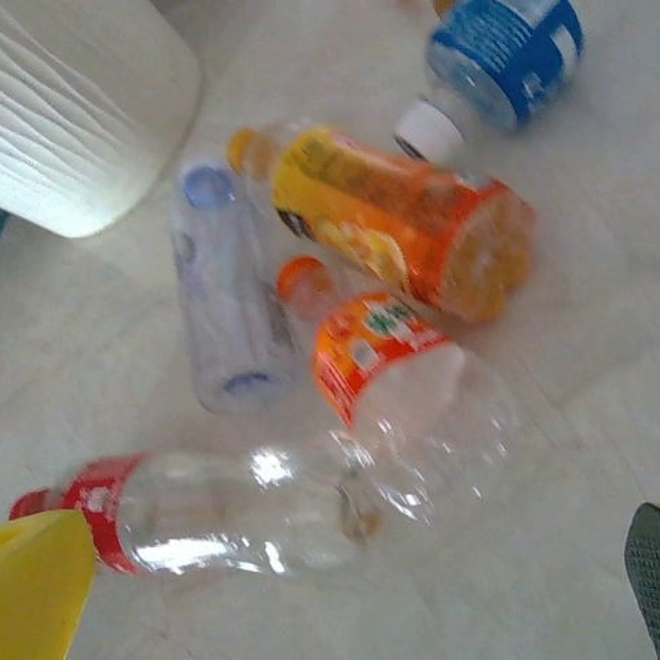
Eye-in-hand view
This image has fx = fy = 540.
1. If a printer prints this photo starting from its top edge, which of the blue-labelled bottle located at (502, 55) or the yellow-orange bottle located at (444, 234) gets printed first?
the blue-labelled bottle
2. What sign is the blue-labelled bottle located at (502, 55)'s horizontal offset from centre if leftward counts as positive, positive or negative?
negative
